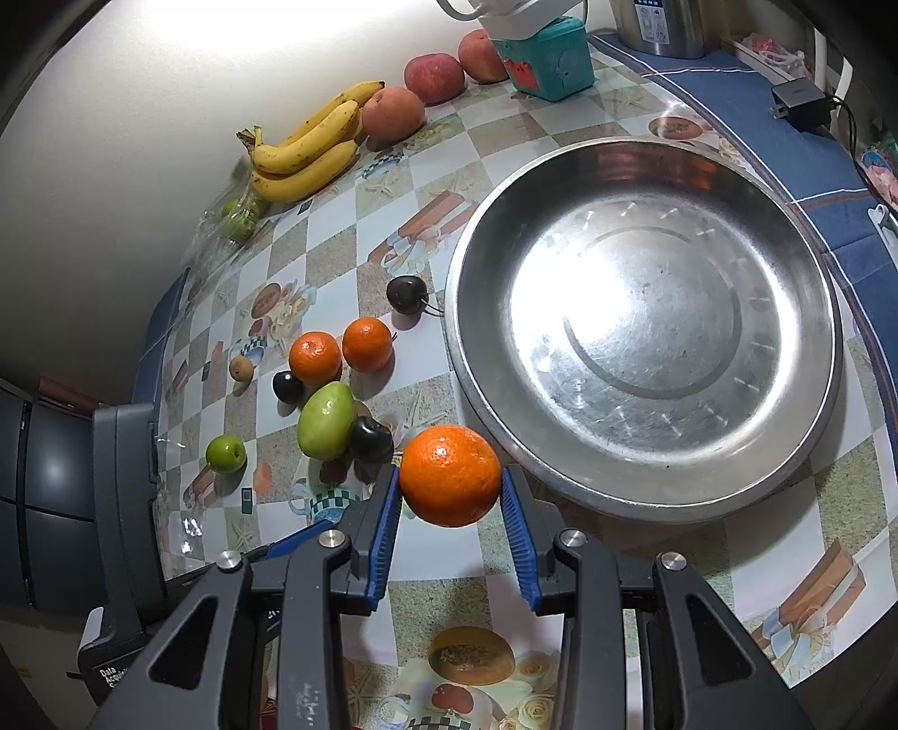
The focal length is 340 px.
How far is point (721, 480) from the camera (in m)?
0.114
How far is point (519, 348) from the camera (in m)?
0.193
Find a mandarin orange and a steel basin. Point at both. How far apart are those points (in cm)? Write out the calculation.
Mandarin orange: pixel (450, 476), depth ≈ 10.6 cm
Steel basin: pixel (645, 507), depth ≈ 11.8 cm
Gap in the image plane ≈ 8.3 cm
Depth gap = 11.8 - 10.6 = 1.2 cm
Straight-line distance = sqrt(gap in the image plane^2 + depth gap^2) = sqrt(8.3^2 + 1.2^2) = 8.4 cm
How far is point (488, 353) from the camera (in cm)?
18.3
